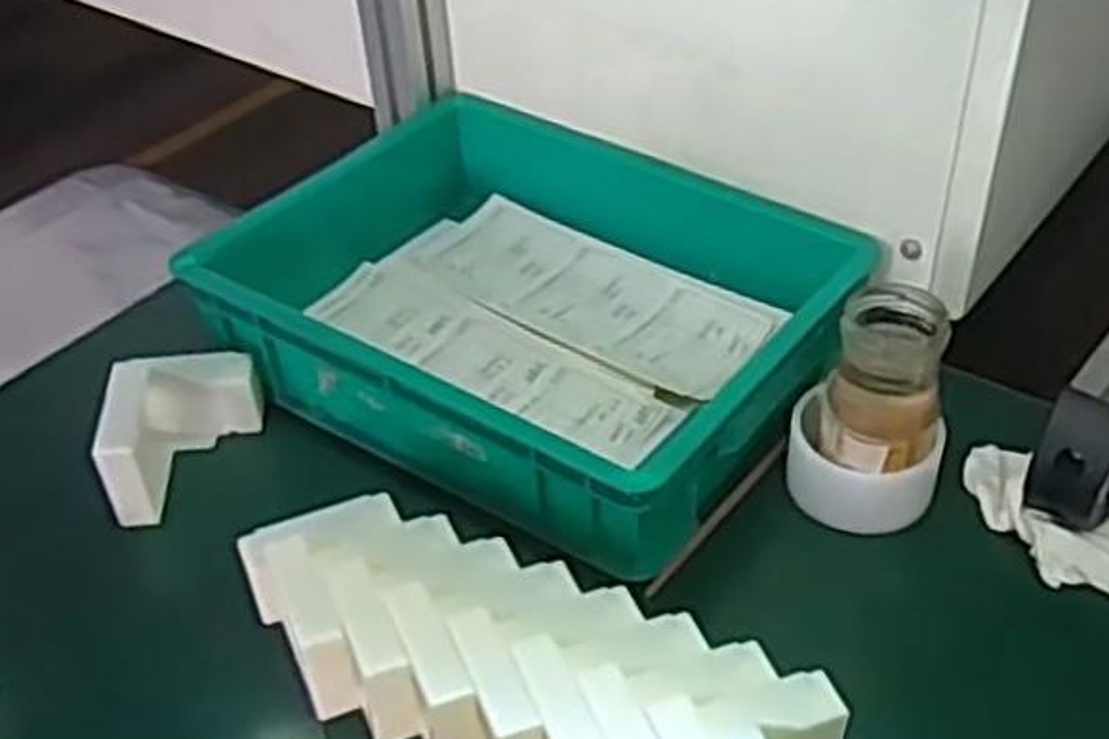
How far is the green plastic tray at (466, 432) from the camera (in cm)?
76.8
